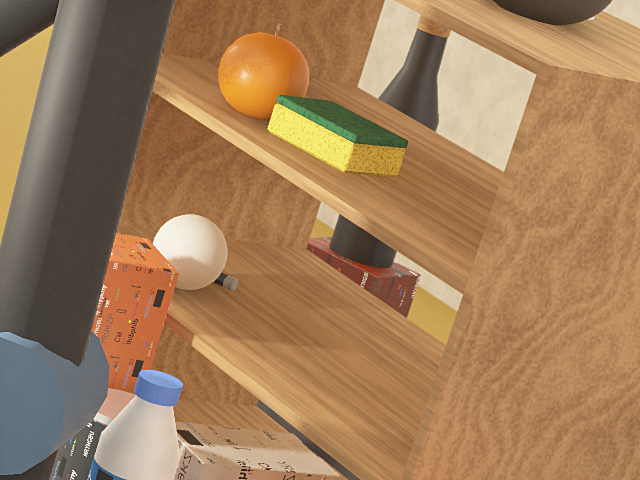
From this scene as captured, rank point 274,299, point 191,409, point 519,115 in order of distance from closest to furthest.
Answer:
point 274,299 < point 191,409 < point 519,115

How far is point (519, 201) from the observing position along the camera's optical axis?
1.577m

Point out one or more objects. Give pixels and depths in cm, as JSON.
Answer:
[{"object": "sponge", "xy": [337, 136], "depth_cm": 179.2}, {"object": "ball", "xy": [193, 250], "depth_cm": 189.2}]

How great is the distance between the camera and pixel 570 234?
5.287 ft

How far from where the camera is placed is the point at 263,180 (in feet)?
6.912

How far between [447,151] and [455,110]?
12.500 feet

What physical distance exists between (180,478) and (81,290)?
0.309 metres

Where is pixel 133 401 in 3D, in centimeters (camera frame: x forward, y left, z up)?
(168.4, 12.3, -10.7)

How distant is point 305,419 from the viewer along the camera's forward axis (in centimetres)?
171.2

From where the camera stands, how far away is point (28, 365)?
1.563 m

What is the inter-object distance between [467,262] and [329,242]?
2.245 feet

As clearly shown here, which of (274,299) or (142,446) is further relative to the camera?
(274,299)

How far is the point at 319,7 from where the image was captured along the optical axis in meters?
2.073

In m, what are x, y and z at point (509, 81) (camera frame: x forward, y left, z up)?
(5.635, -0.418, 0.350)

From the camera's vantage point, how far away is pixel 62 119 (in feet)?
5.075

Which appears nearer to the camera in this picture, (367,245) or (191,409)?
(191,409)

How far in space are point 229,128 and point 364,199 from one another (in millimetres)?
140

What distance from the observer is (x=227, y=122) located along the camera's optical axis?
182.9 cm
